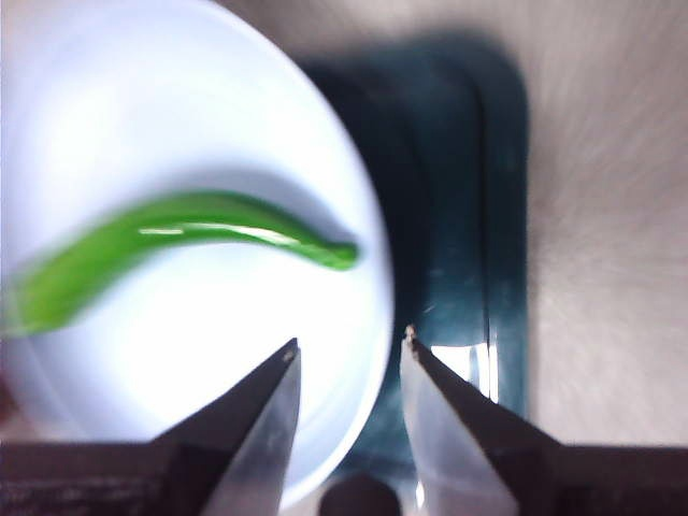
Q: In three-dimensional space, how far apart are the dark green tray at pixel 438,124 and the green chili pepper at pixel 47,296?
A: Just about 18 cm.
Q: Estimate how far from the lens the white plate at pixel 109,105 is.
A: The depth is 20 cm.
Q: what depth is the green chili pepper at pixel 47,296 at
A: Approximately 21 cm.
